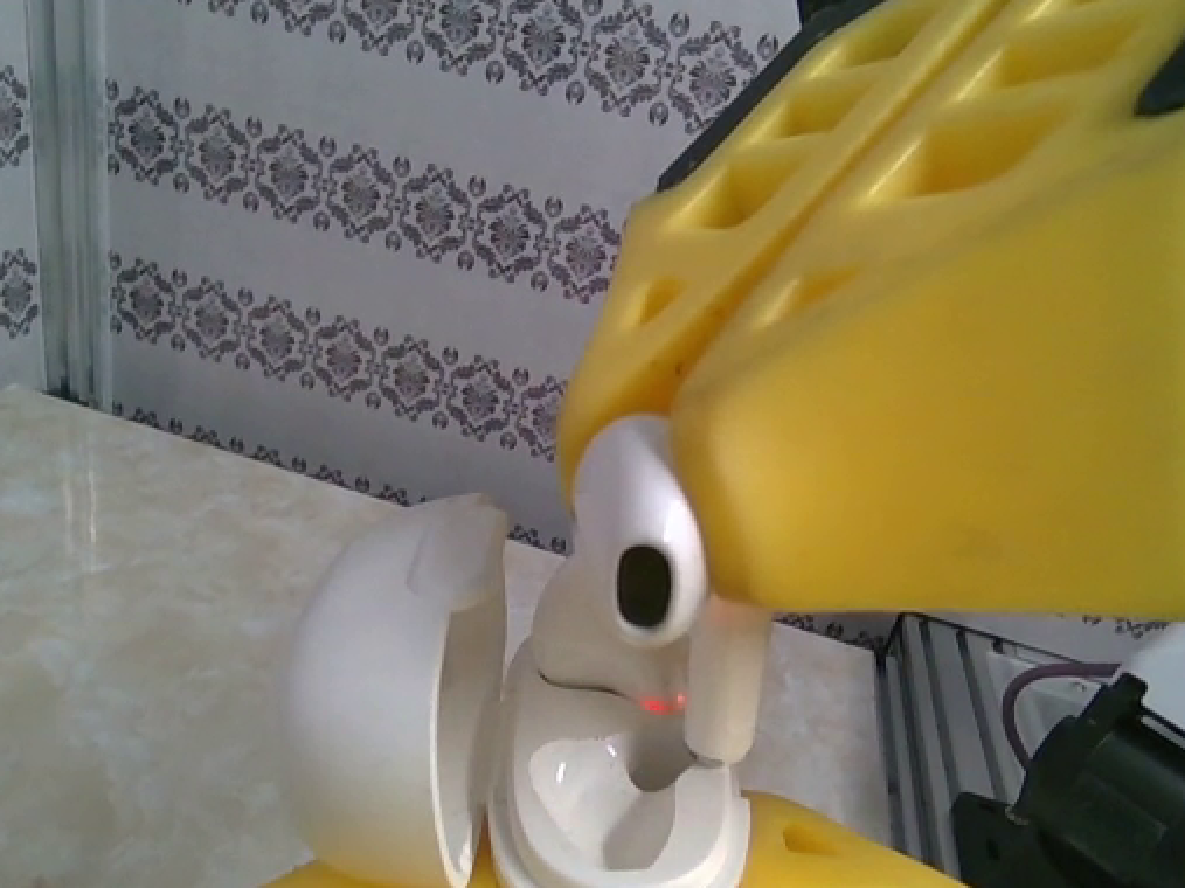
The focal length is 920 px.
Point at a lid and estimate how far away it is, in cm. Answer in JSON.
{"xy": [400, 639], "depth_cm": 6.7}
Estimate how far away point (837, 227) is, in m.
0.065
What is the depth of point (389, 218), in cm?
69.4
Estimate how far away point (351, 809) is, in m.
0.063
